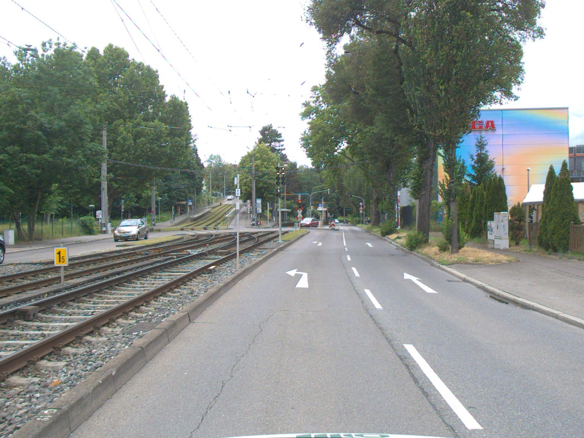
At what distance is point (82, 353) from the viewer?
272 inches

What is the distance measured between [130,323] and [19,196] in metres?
36.9

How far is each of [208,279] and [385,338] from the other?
836cm

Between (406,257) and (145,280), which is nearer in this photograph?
(145,280)

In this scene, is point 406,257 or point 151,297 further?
point 406,257

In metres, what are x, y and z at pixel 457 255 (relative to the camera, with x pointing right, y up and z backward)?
(5.96, -1.25, -21.10)

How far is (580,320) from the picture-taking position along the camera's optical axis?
30.3 feet

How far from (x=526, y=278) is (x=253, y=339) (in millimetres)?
10009

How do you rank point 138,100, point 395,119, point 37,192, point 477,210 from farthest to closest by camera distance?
point 138,100
point 37,192
point 477,210
point 395,119

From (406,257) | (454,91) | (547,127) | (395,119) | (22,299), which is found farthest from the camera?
(547,127)

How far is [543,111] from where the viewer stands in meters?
63.9

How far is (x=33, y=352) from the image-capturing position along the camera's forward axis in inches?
256

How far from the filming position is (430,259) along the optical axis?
22895 mm

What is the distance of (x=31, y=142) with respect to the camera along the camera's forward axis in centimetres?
4005

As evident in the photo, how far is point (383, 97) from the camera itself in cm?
2882

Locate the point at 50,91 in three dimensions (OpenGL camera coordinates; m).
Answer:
(-17.73, 8.96, -43.96)

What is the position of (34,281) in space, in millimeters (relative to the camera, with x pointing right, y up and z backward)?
(-6942, -1604, -16193)

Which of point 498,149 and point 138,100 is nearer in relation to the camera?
point 498,149

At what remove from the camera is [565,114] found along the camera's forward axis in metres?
63.5

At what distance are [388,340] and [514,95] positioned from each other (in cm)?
2453

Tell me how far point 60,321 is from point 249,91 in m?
22.2

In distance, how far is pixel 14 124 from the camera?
43430mm

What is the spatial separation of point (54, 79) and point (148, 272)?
104 ft
